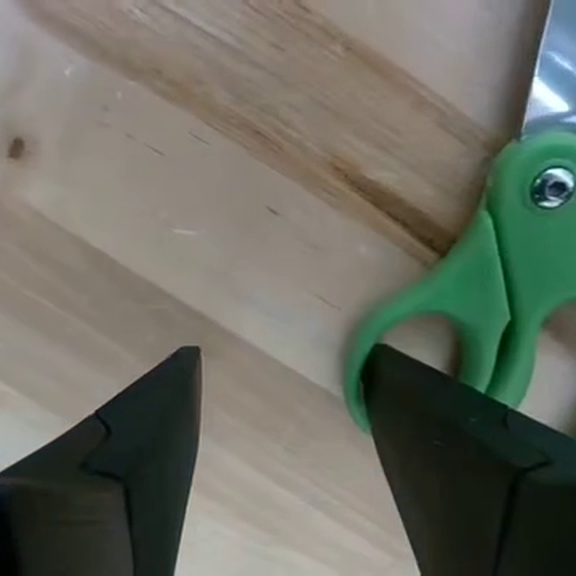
The side-to-side move that centers the gripper on the scissors is 39 millimetres right.
In gripper coordinates, the vertical delta from the gripper's pointing axis to the scissors is 27 millimetres up.
